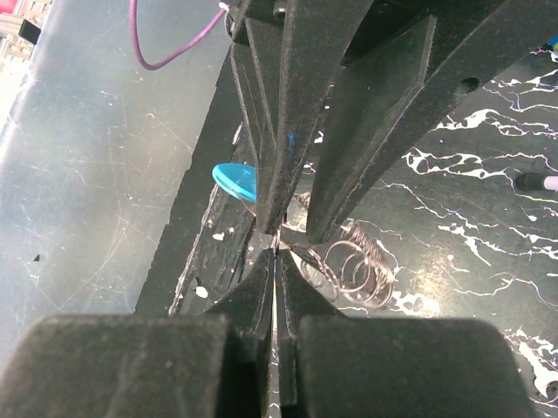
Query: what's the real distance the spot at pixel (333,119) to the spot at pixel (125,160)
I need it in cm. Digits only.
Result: 44.8
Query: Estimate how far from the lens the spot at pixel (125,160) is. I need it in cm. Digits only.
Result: 51.0
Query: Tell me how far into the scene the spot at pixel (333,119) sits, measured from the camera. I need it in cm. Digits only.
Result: 14.1
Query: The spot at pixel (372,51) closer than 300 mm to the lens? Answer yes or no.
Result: Yes.
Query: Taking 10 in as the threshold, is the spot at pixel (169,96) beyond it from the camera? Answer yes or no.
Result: Yes.
